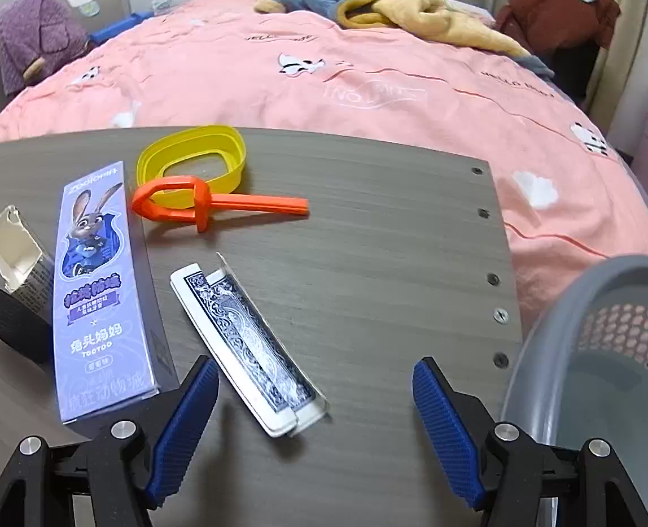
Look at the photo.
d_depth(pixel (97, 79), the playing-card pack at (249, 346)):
44 cm
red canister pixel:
not in the image
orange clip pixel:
(203, 202)
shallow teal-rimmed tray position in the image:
not visible
